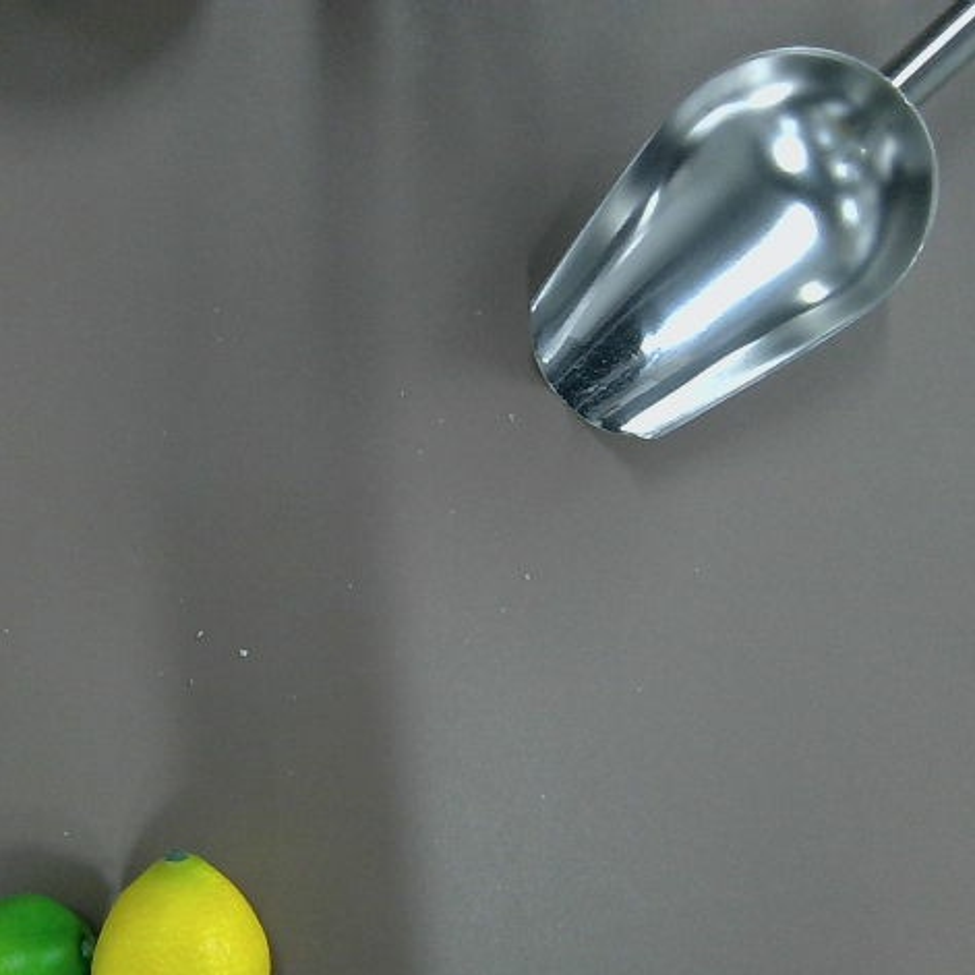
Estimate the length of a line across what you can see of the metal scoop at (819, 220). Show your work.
True span ~ 9.7 cm
Endpoints: (692, 94), (890, 291)
Apparent span = sqrt((890 - 692)**2 + (291 - 94)**2) = 279 px
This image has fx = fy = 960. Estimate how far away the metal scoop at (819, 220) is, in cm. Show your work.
Depth = focal length * true span / apparent span = 960 * 9.7 / 279 = 33.4 cm
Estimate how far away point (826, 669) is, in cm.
36.4
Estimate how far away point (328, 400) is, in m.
0.381
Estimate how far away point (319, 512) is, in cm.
38.2
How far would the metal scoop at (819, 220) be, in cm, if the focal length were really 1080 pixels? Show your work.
Depth = focal length * true span / apparent span = 1080 * 9.7 / 279 = 37.5 cm
